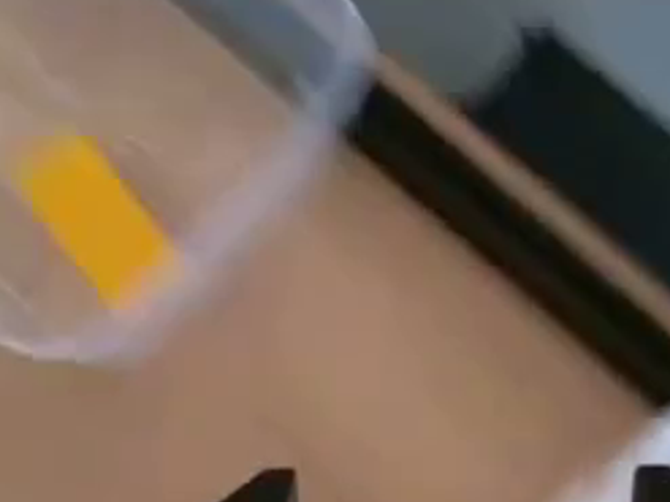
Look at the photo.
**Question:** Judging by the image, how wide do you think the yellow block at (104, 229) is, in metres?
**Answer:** About 0.029 meters.

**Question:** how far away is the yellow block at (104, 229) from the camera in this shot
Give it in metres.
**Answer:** About 0.299 meters.

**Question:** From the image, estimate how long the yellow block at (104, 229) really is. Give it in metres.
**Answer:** About 0.063 meters.

